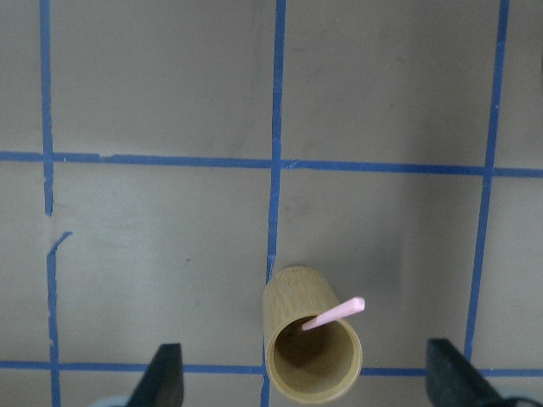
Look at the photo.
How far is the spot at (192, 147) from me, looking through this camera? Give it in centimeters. about 42.8 cm
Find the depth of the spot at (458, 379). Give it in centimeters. about 12.0 cm
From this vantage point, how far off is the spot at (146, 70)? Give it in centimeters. about 41.6 cm
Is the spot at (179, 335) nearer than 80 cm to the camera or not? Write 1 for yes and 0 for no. 1
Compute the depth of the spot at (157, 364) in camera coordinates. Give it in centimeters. about 12.7 cm
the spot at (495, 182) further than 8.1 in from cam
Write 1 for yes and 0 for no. 1
